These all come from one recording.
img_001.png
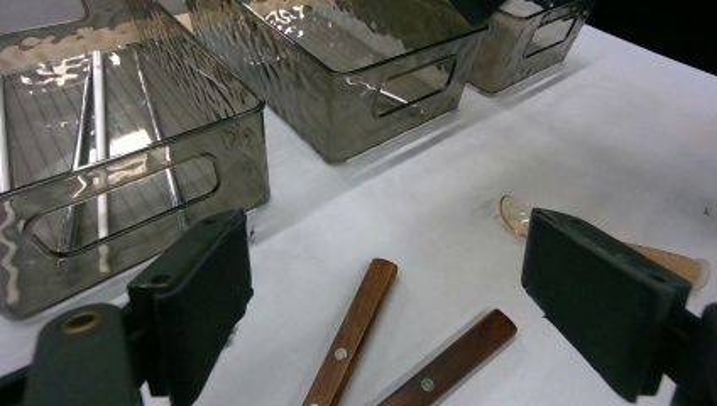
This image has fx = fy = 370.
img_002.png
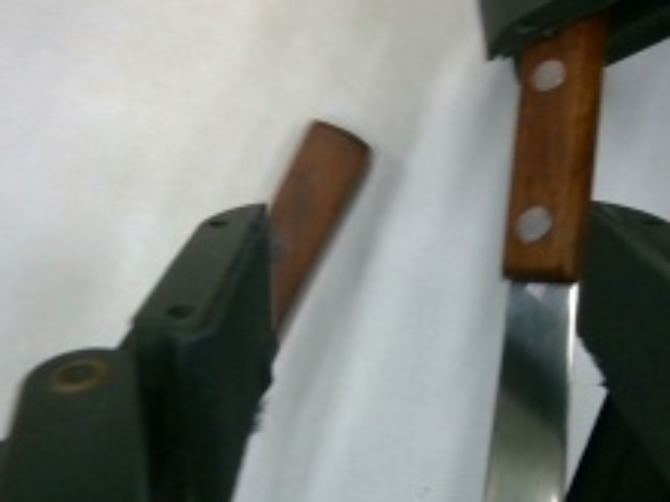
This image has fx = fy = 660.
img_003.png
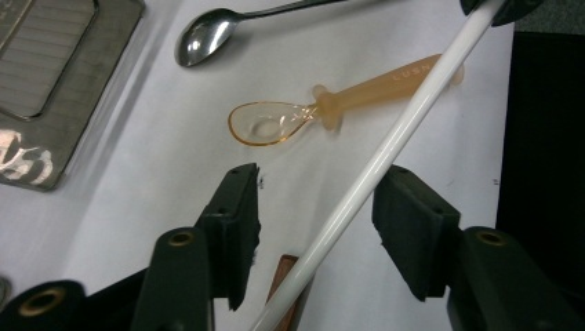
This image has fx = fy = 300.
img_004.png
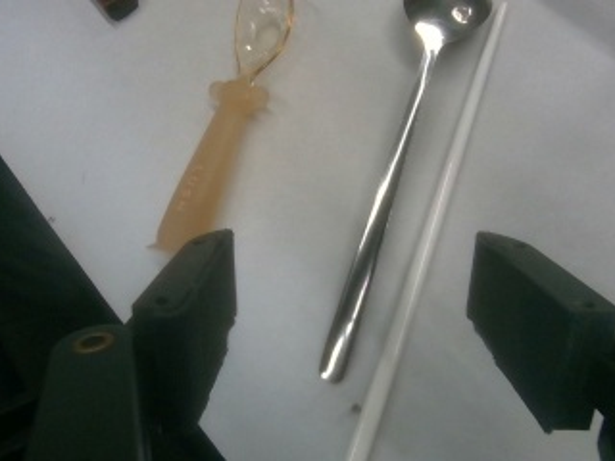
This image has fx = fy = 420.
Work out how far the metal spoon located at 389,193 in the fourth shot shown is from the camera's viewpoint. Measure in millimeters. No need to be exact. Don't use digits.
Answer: one hundred sixty-four millimetres
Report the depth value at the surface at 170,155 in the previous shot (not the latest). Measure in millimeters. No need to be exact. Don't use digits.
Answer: one hundred eighty-one millimetres
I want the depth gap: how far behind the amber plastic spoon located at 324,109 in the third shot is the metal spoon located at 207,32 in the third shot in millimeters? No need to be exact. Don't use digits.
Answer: thirty-one millimetres
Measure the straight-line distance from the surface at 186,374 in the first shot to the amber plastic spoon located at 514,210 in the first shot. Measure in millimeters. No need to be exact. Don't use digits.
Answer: two hundred forty-five millimetres
